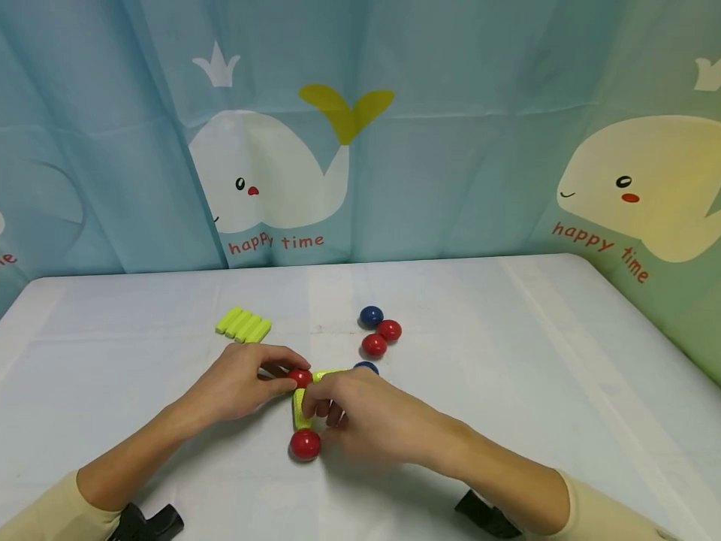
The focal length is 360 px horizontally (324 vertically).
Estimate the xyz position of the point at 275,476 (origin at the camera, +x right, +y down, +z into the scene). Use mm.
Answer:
(-91, 248, 377)

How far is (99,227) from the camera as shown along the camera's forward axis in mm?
514

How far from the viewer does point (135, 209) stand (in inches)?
19.63

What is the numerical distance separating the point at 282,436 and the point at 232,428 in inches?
2.35

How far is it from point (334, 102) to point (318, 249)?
27.6 cm

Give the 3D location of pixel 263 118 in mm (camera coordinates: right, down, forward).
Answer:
(-128, -223, 456)

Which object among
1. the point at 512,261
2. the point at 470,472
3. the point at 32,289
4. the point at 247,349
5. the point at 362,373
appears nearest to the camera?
the point at 470,472

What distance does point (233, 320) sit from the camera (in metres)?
0.512

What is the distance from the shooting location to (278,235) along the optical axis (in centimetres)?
59.9

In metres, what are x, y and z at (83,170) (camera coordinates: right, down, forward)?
(-0.382, -0.154, 0.439)

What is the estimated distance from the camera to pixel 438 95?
442 mm

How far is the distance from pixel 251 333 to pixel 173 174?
275 mm

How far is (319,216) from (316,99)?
201 millimetres

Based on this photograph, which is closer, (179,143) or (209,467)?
(209,467)

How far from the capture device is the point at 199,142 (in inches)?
16.78

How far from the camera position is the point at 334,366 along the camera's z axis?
486mm

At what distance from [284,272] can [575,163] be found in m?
0.508

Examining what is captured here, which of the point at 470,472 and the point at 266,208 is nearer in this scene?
the point at 470,472

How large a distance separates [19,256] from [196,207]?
0.340 m

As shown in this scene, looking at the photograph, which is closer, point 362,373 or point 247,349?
point 362,373

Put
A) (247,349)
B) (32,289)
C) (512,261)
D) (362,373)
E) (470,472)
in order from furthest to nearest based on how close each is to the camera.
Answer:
1. (512,261)
2. (32,289)
3. (247,349)
4. (362,373)
5. (470,472)

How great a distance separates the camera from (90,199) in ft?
1.555

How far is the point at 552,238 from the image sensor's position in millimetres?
738
